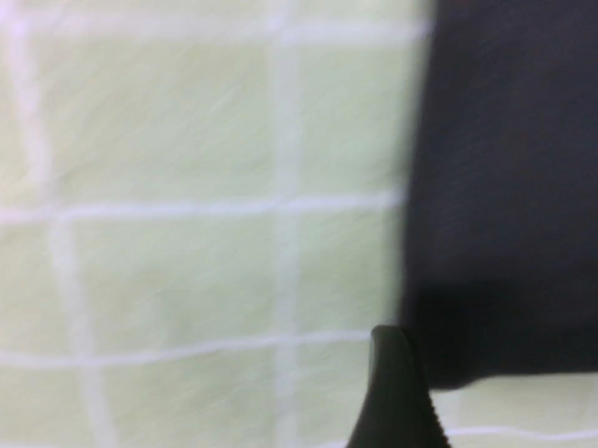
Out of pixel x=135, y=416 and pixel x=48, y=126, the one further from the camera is pixel x=135, y=416.
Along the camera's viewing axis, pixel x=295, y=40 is 110 mm out.
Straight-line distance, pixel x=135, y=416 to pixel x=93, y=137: 79 mm.
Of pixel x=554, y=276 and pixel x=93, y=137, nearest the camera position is pixel x=93, y=137.
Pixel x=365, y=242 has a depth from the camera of 133 mm.
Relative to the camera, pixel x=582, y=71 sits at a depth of 118 mm.
